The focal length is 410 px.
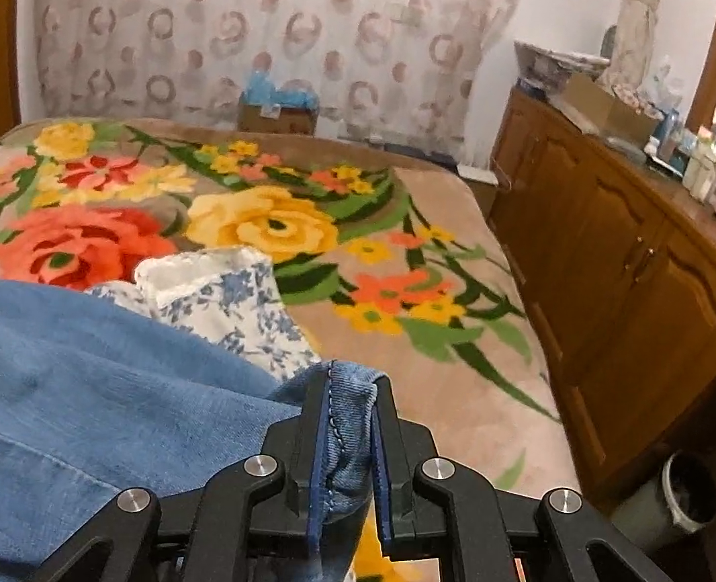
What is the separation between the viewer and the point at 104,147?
93.1 cm

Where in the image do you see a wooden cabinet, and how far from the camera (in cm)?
[628, 271], 94.9 cm

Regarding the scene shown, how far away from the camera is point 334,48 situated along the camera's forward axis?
1551mm

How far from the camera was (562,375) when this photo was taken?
1.20m

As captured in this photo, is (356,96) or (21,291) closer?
(21,291)

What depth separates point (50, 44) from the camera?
52.28 inches

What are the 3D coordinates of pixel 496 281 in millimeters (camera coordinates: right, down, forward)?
(277, -19, 801)

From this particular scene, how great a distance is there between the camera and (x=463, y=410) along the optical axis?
52.9cm

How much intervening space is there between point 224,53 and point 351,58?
56.0 centimetres

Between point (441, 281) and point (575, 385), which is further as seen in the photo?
point (575, 385)

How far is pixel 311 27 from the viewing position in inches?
58.60

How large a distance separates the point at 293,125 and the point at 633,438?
1564 millimetres

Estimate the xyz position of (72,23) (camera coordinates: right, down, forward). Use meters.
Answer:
(-1.336, -1.249, 1.292)

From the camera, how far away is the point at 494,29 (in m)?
1.48

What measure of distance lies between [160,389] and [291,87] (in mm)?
1784

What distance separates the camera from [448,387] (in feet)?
1.83

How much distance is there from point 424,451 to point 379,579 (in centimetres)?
35.6

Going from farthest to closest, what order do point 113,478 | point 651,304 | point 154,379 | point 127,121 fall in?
1. point 127,121
2. point 651,304
3. point 154,379
4. point 113,478
